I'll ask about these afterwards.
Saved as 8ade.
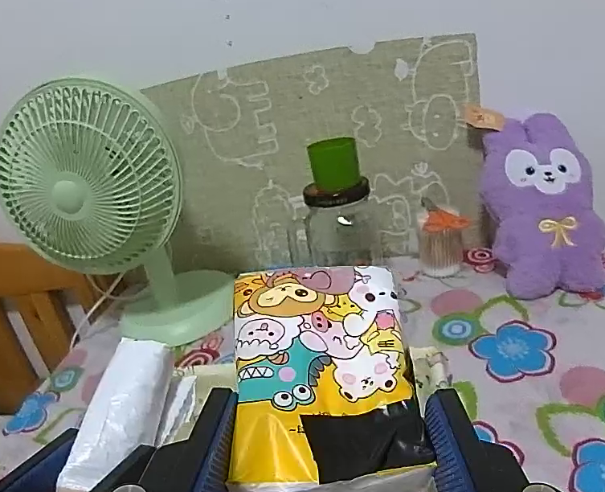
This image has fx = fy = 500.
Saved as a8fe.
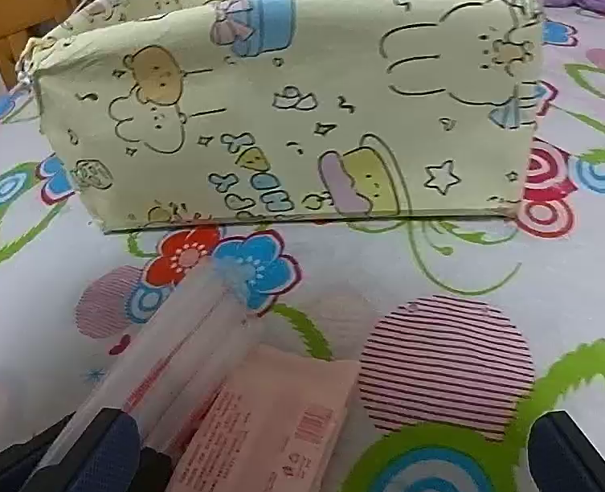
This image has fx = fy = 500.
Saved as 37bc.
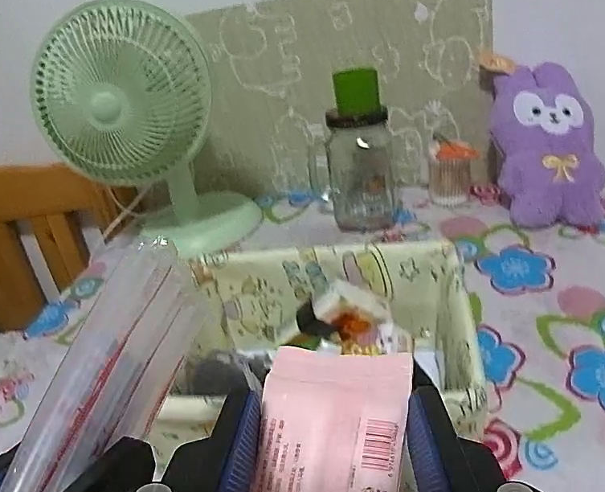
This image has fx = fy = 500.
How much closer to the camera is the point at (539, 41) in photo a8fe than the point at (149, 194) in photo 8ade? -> 31.9 centimetres
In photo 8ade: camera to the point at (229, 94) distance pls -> ~61.7 centimetres
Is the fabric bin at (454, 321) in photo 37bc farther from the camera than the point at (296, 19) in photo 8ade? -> no
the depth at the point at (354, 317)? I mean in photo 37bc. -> ~32.5 centimetres
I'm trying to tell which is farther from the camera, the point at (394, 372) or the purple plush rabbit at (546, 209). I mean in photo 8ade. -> the purple plush rabbit at (546, 209)
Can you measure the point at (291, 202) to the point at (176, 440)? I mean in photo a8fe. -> ~10.5 centimetres
